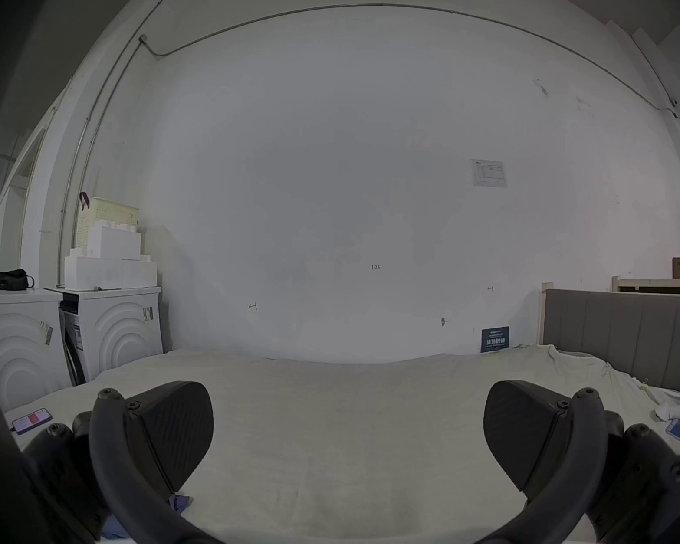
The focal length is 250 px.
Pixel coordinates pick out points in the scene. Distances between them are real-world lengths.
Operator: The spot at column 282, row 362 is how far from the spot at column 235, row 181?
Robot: Around 40.1 inches.
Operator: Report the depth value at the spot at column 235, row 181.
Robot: Around 50.5 inches.
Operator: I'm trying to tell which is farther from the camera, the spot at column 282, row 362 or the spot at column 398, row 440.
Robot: The spot at column 282, row 362.
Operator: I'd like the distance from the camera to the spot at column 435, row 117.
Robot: Around 46.1 inches.
